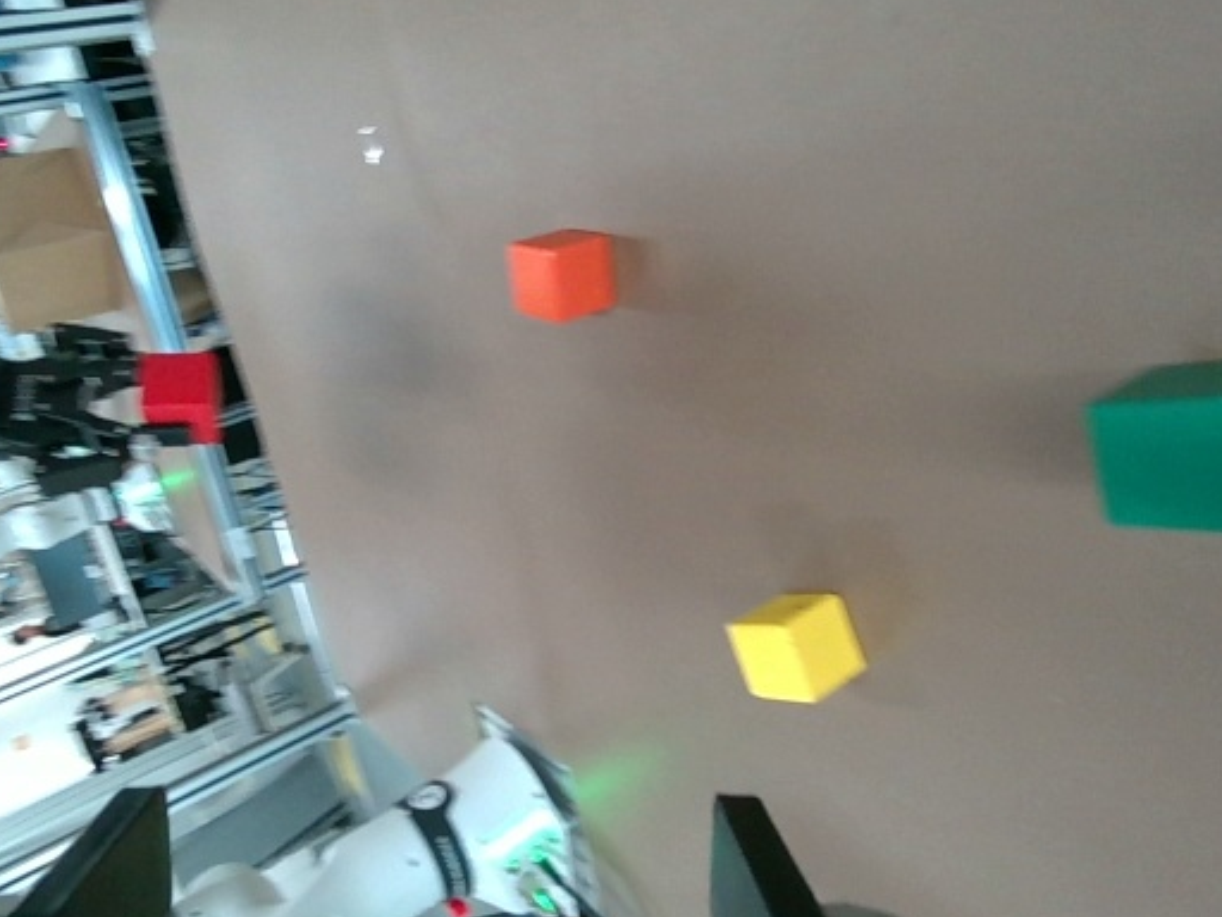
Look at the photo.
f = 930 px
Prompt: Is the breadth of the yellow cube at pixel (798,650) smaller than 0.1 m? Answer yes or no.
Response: yes

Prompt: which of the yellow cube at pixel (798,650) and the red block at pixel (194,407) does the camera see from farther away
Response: I think the red block.

